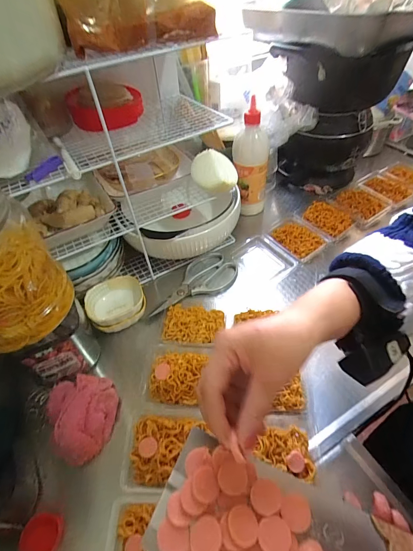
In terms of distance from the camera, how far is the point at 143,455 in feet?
1.21

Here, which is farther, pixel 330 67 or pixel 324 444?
pixel 330 67

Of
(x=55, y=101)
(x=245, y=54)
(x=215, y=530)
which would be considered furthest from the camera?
(x=245, y=54)

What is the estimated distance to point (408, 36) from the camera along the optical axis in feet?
1.75

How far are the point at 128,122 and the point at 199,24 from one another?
0.17 meters

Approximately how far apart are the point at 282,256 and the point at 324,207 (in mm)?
164

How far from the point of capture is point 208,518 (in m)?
0.22

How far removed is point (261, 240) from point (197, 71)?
1.191 feet

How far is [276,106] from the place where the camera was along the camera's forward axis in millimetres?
612

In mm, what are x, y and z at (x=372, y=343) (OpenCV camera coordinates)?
(148, 61, 275)

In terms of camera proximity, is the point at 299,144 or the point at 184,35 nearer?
the point at 184,35

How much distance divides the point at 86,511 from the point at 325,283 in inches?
21.50

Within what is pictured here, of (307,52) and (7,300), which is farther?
(307,52)

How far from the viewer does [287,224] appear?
0.64m

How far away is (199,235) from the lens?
0.52m

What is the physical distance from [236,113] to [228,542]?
748 millimetres

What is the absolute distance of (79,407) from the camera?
0.39 m

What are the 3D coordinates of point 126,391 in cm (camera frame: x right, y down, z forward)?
(-16.9, 24.4, 65.2)

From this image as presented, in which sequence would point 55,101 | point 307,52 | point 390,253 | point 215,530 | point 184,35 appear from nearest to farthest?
point 215,530 < point 390,253 < point 184,35 < point 55,101 < point 307,52

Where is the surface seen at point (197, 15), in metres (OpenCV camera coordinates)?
(-0.010, -0.312, 0.371)

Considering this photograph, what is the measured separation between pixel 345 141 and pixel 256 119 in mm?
227

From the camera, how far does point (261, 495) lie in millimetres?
232

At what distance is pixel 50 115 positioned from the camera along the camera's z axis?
0.47 meters
